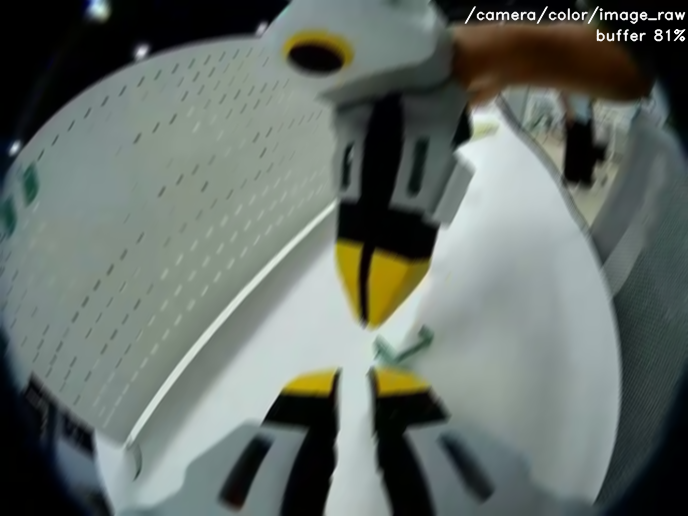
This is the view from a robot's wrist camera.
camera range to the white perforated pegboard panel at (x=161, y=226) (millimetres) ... 187
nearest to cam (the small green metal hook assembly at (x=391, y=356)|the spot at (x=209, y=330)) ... small green metal hook assembly at (x=391, y=356)
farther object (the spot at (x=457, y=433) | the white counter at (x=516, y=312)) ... white counter at (x=516, y=312)
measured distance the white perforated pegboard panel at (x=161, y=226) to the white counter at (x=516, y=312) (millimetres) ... 355
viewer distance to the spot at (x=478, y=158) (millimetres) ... 418
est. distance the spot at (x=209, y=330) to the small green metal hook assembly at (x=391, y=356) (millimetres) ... 234
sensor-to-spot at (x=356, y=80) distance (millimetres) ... 78
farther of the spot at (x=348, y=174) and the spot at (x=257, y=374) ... spot at (x=257, y=374)
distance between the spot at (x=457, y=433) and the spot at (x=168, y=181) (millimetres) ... 309
